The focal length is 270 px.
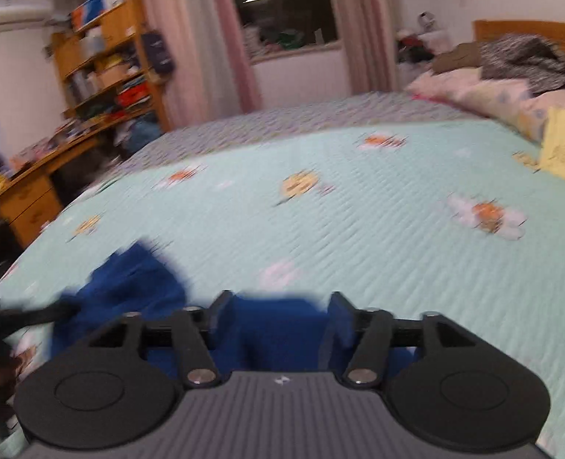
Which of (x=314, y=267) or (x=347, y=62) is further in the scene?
(x=347, y=62)

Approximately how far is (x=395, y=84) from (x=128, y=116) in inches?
90.30

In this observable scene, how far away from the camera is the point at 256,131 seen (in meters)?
1.05

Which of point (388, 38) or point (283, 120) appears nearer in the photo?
point (283, 120)

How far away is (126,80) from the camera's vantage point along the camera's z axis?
1780mm

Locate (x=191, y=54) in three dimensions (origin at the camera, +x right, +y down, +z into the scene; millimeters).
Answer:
(-782, -1495, 1901)

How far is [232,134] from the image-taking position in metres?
1.09

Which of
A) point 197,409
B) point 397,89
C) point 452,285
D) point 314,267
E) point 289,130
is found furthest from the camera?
point 397,89

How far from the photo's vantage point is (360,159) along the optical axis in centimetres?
59.1

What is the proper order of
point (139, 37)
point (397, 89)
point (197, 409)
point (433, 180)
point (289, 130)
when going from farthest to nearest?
point (397, 89), point (139, 37), point (289, 130), point (433, 180), point (197, 409)

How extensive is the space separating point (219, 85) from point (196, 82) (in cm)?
20.1

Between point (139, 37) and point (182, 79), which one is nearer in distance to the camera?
point (139, 37)

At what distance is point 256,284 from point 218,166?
50.6 cm

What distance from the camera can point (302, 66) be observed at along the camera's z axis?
6.912 feet

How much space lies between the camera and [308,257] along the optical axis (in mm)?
349

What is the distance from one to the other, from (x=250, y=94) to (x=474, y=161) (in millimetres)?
2097

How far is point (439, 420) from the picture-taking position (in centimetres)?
3.7

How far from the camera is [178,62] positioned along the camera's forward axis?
1.94 m

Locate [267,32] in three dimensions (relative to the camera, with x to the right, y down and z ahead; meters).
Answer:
(-0.154, -1.992, 2.242)

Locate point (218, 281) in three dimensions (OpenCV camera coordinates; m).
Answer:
(-0.083, 0.067, 0.342)

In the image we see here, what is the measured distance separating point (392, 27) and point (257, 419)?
8.488 ft

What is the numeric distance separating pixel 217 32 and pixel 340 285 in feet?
7.89

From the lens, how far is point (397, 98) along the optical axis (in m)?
1.24
